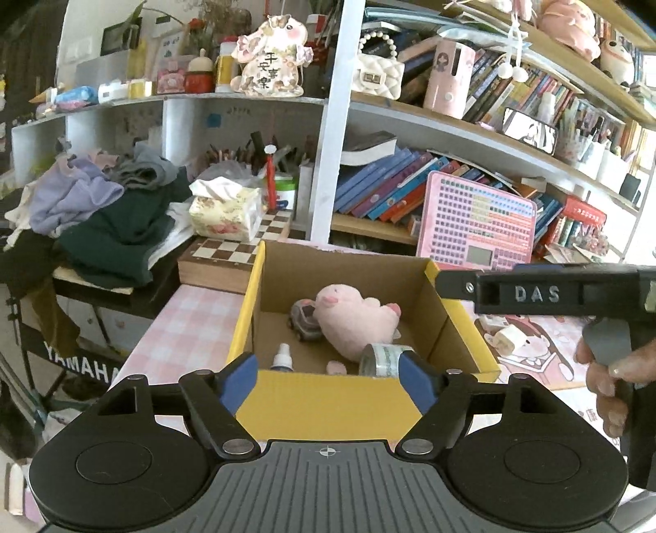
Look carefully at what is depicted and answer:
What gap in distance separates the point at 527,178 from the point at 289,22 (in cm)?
73.2

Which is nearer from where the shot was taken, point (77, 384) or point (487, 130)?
point (487, 130)

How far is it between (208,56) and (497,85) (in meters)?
0.68

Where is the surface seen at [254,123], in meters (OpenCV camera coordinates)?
(-0.220, -0.472, 0.801)

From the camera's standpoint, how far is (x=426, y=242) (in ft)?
2.12

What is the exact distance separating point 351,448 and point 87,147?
3.640 ft

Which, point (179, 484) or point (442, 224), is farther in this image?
point (442, 224)

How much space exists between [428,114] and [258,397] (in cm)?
58.0

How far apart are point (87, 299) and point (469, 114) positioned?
0.87m

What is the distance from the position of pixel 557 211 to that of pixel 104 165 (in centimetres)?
115.2

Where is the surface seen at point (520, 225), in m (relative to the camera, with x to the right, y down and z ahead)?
(0.472, -0.144, 0.643)

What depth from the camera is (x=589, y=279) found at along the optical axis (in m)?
0.09

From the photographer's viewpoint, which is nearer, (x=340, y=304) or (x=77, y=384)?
(x=340, y=304)

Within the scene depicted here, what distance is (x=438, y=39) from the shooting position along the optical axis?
1.487ft

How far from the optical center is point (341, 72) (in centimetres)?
47.9

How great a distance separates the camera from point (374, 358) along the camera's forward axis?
0.963 feet

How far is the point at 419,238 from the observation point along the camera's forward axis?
64.6 centimetres

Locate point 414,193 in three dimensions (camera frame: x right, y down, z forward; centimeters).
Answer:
(20.1, -21.3, 68.3)

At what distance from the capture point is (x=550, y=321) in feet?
1.81

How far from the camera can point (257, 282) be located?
0.33 meters

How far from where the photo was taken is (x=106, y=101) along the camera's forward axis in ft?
1.81

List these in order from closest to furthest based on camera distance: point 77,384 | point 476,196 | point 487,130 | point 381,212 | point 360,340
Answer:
1. point 360,340
2. point 487,130
3. point 476,196
4. point 381,212
5. point 77,384

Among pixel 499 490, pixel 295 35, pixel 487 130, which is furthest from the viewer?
pixel 487 130
